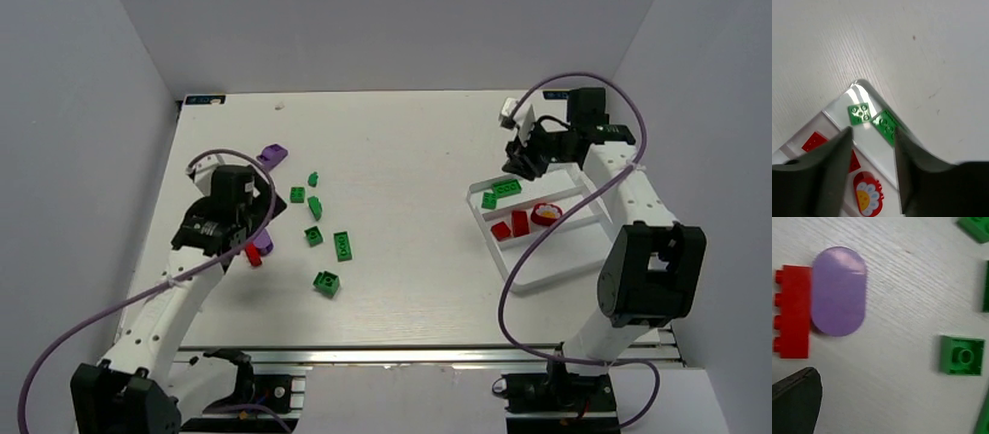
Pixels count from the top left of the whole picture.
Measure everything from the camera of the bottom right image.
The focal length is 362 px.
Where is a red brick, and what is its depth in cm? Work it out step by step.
Location: (790, 312)
Edges: (791, 358), (794, 266)
Span in the image = √((794 - 791)² + (358 - 266)²) = 92 px
True span ≈ 6.3 cm
Depth = focal length · true span / span in the image = 362 · 6.3 / 92 = 24.8 cm
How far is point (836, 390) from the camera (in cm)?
29.1
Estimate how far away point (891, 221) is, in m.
0.29
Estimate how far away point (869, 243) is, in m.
0.29
